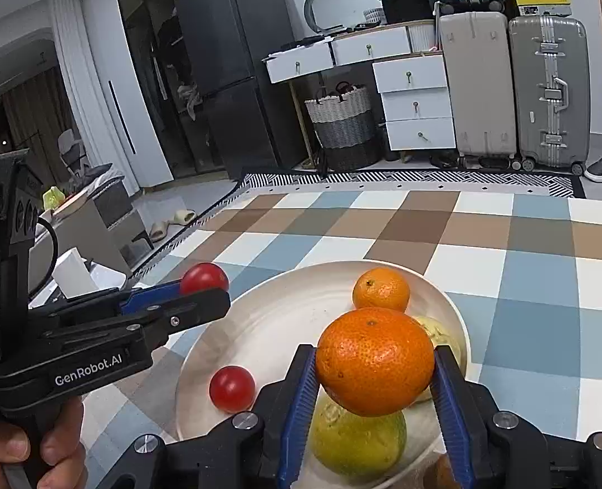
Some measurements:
- From this vantage point, how far off is the point at 487,315? Tell me briefly.
- 18.9 centimetres, roughly.
- Do you think the point at 510,404 or the point at 372,171 is closer to the camera? Tell me briefly.
- Going with the point at 510,404.
- Which lies at a shorter distance from the camera: the point at 256,166 or the point at 518,137? Tell me briefly.
- It looks like the point at 518,137 is nearer.
